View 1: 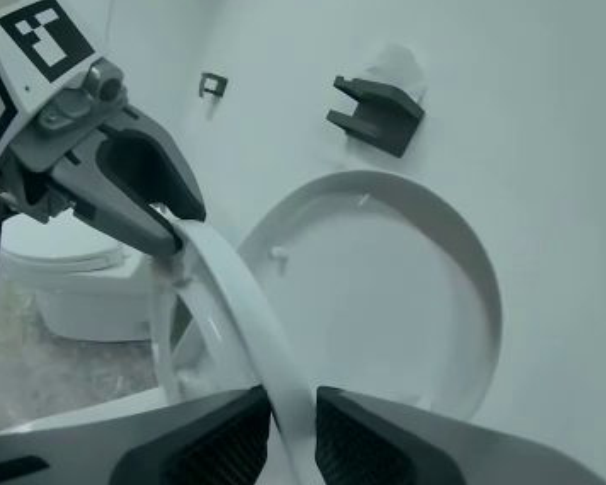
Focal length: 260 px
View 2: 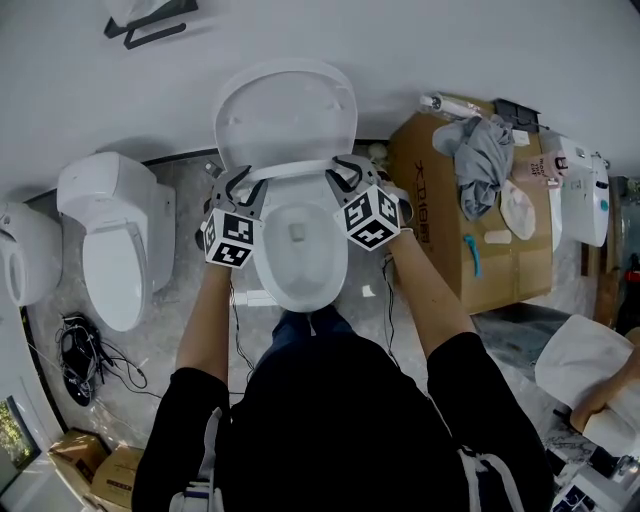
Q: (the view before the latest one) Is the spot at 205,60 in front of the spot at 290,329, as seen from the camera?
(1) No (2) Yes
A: (1)
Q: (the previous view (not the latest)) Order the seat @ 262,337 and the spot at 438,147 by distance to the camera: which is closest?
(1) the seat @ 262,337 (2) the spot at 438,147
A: (1)
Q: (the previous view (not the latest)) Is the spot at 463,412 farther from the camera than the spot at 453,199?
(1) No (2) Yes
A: (1)
